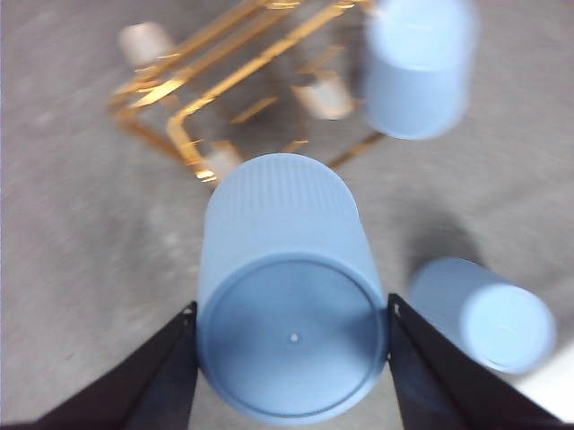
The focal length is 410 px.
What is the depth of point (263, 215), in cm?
13.0
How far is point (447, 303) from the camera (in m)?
0.272
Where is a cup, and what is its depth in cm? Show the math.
Pixel: (293, 338)
Endpoints: (199, 289), (380, 289)
Size in the image = 380 - 199 = 181 px
Physical size: about 5.2 cm
Distance = focal length * physical size / size in the image = 410 * 5.2 / 181 = 11.8 cm
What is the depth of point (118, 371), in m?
0.084
